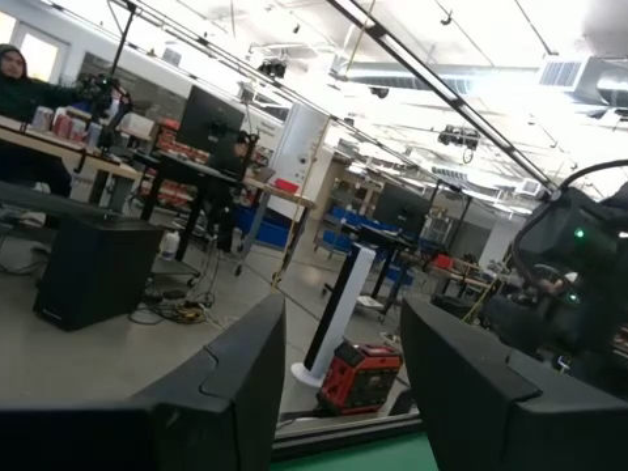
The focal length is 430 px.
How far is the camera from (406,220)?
11.727 ft

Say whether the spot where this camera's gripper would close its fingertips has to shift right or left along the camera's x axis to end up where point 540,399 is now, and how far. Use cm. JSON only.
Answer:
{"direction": "right", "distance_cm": 2.3}

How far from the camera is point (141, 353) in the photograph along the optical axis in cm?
192.7

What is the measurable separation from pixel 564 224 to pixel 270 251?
4.346m

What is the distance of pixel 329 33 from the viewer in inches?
169.20

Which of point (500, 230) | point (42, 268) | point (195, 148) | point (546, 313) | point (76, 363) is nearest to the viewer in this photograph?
point (546, 313)

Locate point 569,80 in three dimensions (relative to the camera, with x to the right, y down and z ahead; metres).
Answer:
(1.829, -1.110, 3.049)

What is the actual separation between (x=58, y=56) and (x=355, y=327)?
3.369 m

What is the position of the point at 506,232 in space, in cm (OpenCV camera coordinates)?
(210.3, -3.5, 465.2)

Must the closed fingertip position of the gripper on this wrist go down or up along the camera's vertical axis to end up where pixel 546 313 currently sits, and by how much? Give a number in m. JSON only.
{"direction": "down", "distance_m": 0.056}

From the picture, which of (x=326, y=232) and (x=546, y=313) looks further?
(x=326, y=232)

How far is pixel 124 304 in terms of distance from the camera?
2.194 metres

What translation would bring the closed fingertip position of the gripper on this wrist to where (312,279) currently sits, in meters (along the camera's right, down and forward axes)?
(-0.032, 0.432, 4.262)

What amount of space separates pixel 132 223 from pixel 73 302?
1.621 ft

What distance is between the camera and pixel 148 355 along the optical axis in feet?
6.353

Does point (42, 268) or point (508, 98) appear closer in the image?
point (42, 268)

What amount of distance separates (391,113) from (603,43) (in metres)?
2.197

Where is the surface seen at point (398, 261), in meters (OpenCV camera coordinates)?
(0.727, 0.221, 3.684)

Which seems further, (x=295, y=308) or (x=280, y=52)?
(x=280, y=52)

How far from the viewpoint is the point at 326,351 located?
2.242 m

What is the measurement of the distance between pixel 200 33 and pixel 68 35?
127.7cm

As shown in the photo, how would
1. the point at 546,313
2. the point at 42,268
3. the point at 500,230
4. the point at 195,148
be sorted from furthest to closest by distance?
the point at 500,230 > the point at 195,148 > the point at 42,268 > the point at 546,313

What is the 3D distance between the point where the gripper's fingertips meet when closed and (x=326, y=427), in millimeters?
398

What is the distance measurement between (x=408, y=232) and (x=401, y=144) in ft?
5.588

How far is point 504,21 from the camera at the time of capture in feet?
10.358

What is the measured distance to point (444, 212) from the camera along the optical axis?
4.800m

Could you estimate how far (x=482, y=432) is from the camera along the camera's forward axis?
0.068 m
